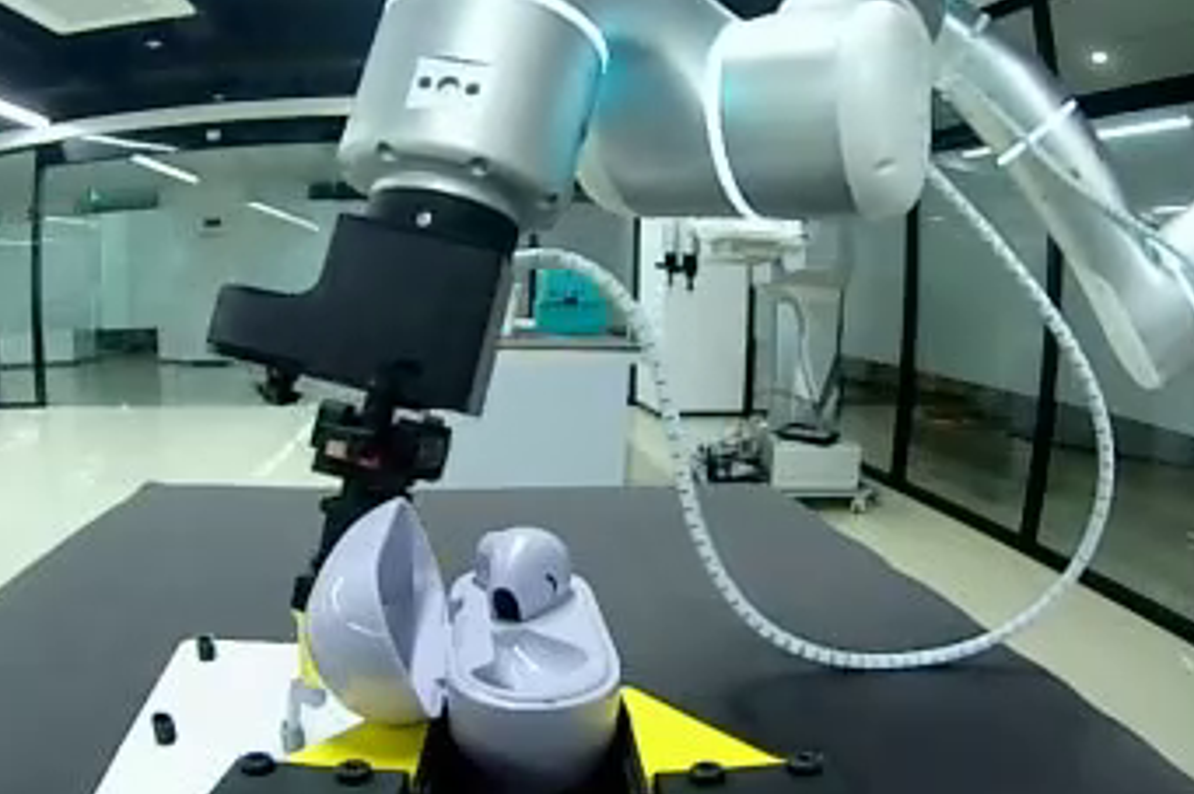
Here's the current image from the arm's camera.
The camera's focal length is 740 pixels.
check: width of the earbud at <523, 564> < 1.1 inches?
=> yes
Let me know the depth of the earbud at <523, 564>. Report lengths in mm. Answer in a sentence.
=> The distance between the lens and the earbud at <523, 564> is 121 millimeters.
